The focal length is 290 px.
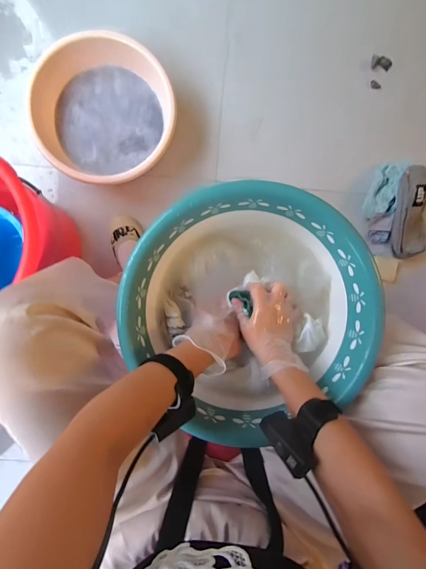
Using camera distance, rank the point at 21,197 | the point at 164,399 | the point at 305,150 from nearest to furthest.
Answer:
1. the point at 164,399
2. the point at 21,197
3. the point at 305,150

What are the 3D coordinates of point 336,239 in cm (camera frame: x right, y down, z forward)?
(18.1, -6.7, 42.7)

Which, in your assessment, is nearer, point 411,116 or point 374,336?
point 374,336

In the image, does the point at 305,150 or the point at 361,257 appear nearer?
the point at 361,257

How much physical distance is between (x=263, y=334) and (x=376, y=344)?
0.162m

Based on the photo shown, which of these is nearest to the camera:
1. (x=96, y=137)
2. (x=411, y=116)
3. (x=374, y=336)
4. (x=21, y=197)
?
(x=374, y=336)

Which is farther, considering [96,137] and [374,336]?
[96,137]

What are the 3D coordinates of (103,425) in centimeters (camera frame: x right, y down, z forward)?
(-9.7, 12.5, 25.9)

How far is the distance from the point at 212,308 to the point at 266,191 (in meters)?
0.209

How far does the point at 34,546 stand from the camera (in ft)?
0.568

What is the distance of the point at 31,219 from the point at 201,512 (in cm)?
50.7

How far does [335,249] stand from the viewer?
0.441m

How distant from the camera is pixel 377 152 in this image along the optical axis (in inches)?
30.11

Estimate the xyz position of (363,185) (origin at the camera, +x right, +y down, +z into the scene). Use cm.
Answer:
(39.7, -26.1, 76.8)

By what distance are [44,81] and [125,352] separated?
65.6cm

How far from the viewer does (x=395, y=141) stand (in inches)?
46.81

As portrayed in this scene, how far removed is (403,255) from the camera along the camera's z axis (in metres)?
0.764

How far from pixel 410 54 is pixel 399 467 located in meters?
1.490

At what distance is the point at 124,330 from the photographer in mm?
407

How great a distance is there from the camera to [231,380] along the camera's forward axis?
47.8 centimetres

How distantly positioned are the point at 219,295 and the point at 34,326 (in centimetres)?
27.3

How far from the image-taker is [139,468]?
0.417 meters

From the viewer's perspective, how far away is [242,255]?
1.632 feet
